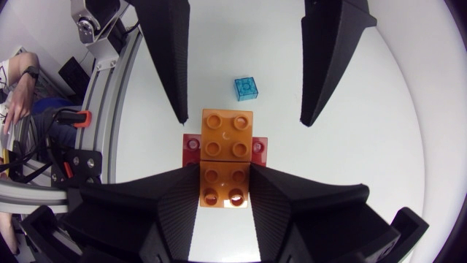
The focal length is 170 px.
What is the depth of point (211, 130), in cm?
10.4
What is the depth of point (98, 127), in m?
0.211
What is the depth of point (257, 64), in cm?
29.4
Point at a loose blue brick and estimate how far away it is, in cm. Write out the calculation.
Pixel: (246, 87)
Edge pixels: (235, 90), (256, 86)
Size in pixels = sqrt((256 - 235)^2 + (90 - 86)^2) = 21 px
True size ≈ 3.4 cm
Distance = focal length * true size / size in pixels = 170 * 3.4 / 21 = 27.5 cm
